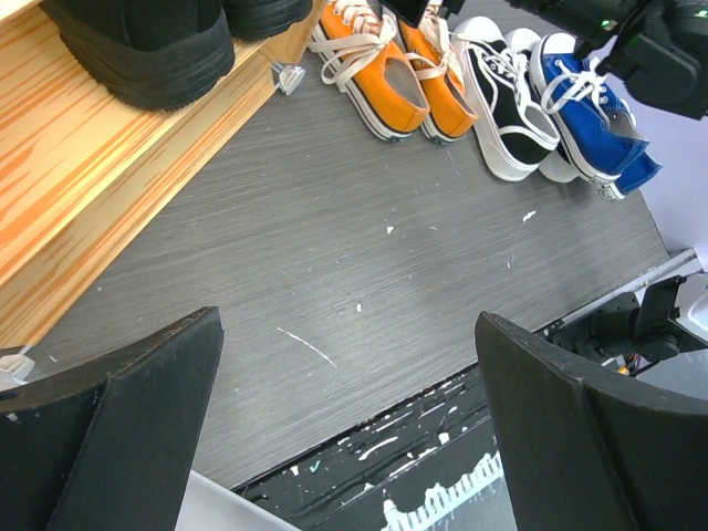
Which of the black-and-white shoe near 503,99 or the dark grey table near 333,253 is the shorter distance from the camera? The dark grey table
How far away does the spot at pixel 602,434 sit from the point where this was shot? ~7.5 centimetres
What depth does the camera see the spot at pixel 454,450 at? ~49.9 centimetres
